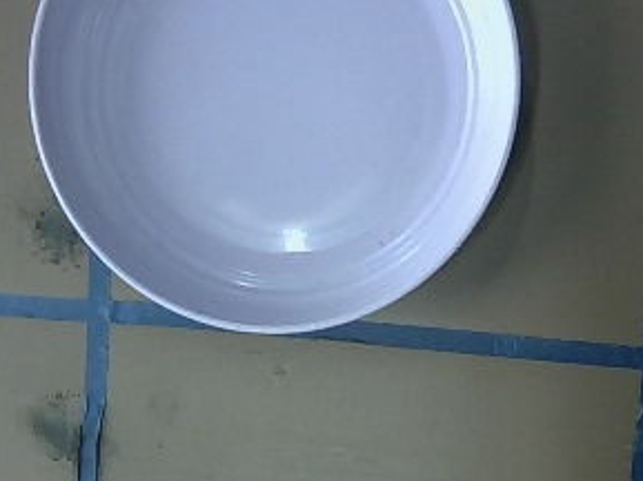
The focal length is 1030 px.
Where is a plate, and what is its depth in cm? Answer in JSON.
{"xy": [274, 50], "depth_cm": 42.7}
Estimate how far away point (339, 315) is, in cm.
41.3
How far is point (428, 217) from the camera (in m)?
0.421
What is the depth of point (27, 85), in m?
0.443
